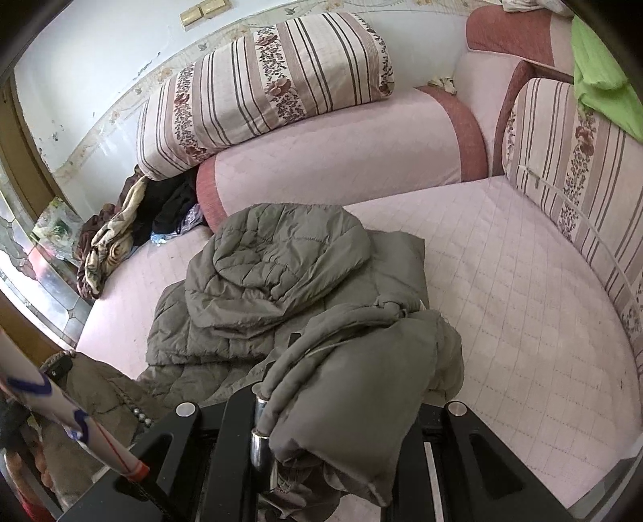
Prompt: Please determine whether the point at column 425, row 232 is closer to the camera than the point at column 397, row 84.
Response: Yes.

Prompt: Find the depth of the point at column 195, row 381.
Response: 31.5 centimetres.

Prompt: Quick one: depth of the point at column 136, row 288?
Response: 59.1 centimetres.

